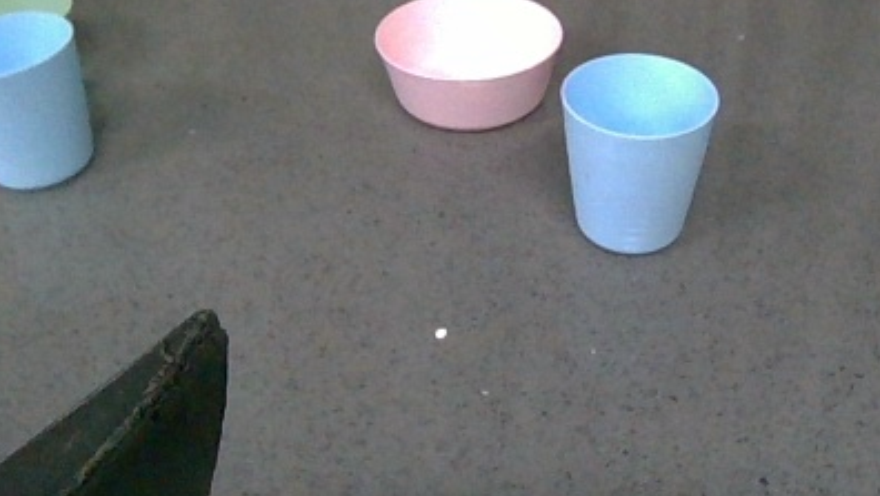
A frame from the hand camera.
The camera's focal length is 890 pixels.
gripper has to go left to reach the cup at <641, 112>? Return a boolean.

False

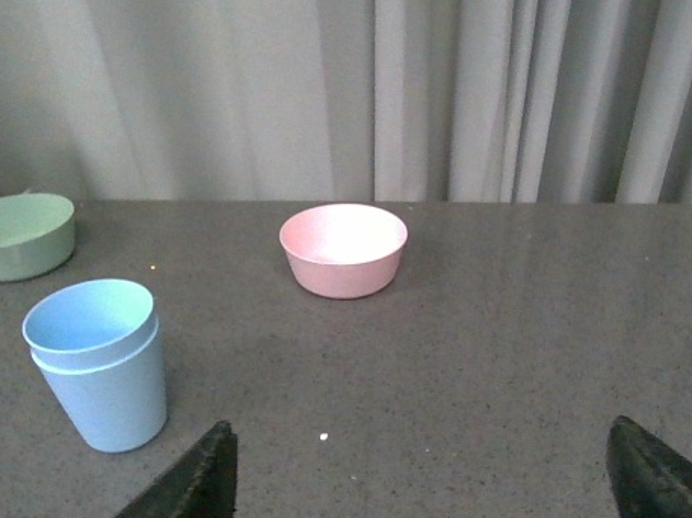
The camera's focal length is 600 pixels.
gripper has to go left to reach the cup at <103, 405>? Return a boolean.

True

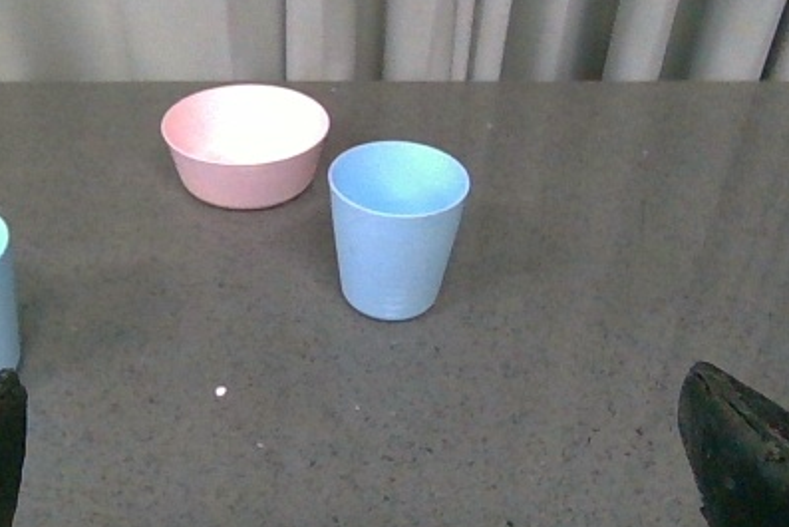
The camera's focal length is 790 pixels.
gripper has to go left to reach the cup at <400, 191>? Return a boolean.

False

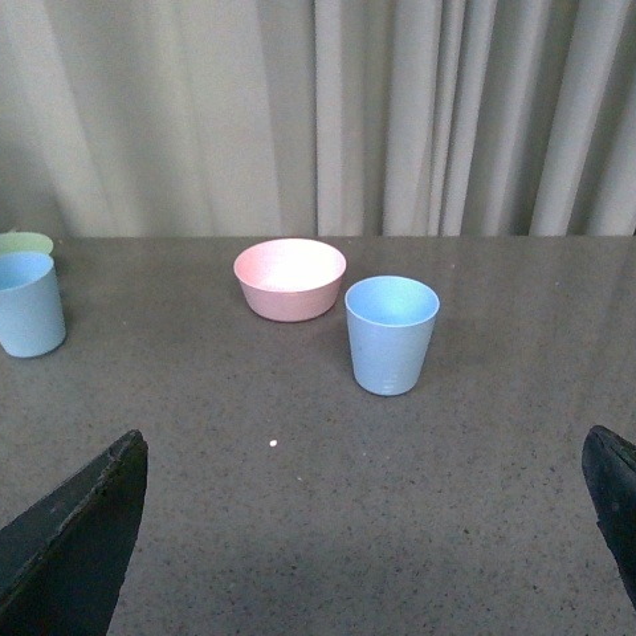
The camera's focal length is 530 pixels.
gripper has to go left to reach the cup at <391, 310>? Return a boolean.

False

